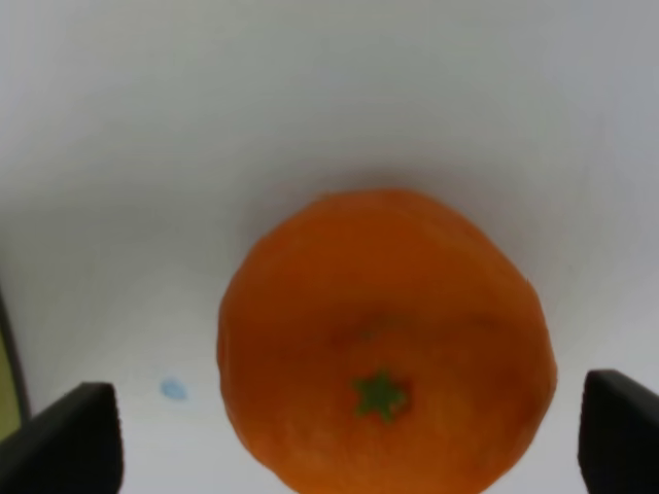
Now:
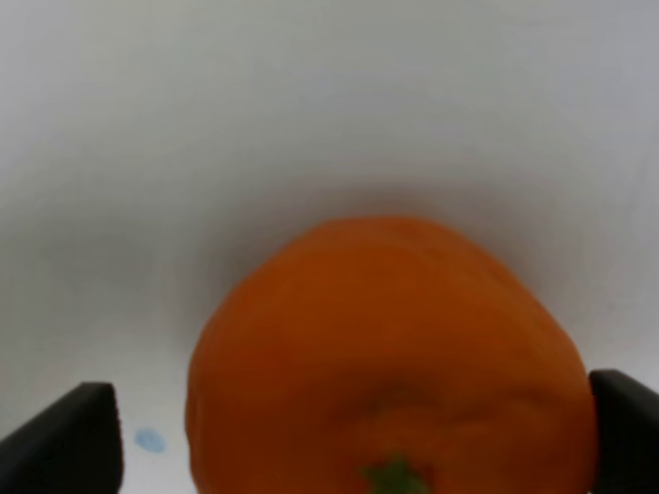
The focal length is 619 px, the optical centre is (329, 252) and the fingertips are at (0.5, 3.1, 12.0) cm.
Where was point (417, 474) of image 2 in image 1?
[397, 387]
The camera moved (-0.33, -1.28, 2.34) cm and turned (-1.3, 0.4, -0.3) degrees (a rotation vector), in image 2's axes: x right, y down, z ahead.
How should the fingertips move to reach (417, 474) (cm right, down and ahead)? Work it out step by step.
In image 1: (397, 387)
Lens distortion: small
With the camera's turn undone = (397, 387) rotated by (1.3, -0.4, 0.3) degrees = (392, 373)
Disparity in y = 373 − 474 = -101 px
Pixels from centre = 373 − 252 = 121 px
Depth = (focal length × move down − pixels from centre × move ahead) / disparity = (619 × (-1.28) − 121 × 2.34) / (-101) = (-792.32 − 283.14) / (-101) = -1075.46 / (-101) = 10.6 cm
Right of the camera = (x − centre x) × depth / focal length = (417 − 329) × 10.6 / 619 = 1.5 cm
Down from the camera = (y − centre y) × depth / focal length = (474 − 252) × 10.6 / 619 = 3.8 cm
Offset = (right, down, depth) − fingertips = (1.5, 3.8, 10.6) − (0.5, 3.1, 12.0) = (1.0, 0.7, -1.4) cm
Between the fingers? yes
